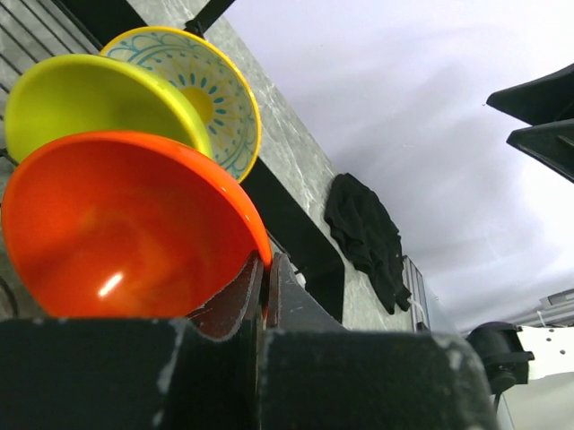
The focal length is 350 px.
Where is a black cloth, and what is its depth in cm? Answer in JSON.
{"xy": [375, 228], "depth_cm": 65.6}
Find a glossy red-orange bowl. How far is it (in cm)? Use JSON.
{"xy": [124, 224], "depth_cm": 17.1}
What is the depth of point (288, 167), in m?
0.533
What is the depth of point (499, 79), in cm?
59.9
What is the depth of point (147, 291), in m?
0.178
